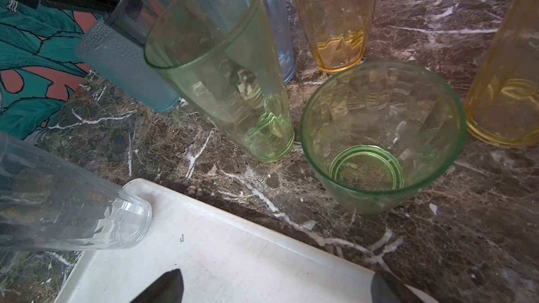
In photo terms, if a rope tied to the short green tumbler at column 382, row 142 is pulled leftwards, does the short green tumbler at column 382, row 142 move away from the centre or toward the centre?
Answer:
toward the centre
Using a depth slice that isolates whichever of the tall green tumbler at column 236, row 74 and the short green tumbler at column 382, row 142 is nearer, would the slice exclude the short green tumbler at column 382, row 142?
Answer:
yes
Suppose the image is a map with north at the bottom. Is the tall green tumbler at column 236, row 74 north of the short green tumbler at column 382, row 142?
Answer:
no
